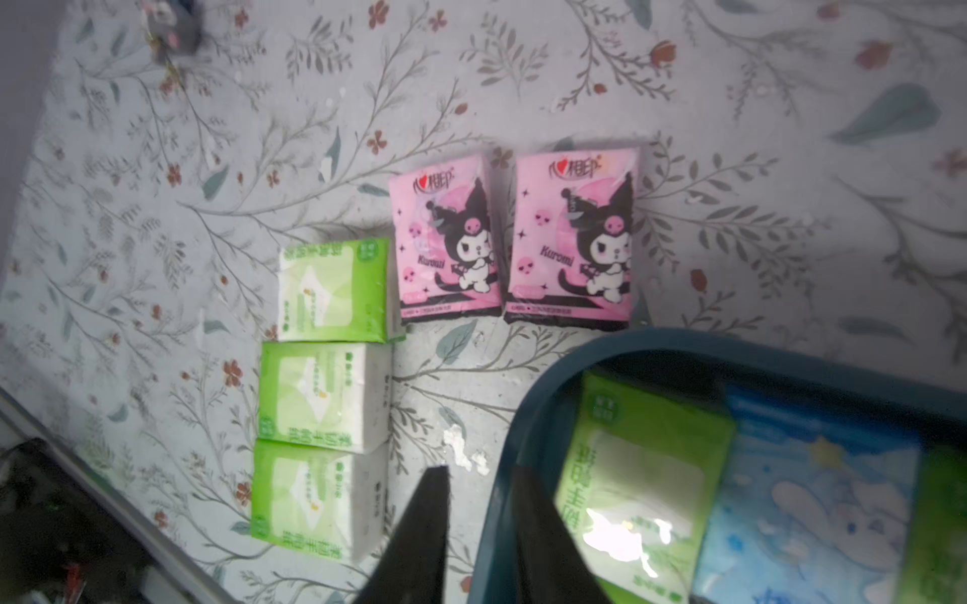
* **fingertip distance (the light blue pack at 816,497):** 4 inches
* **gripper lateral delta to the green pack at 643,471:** Right by 2 inches
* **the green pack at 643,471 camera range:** 5 inches
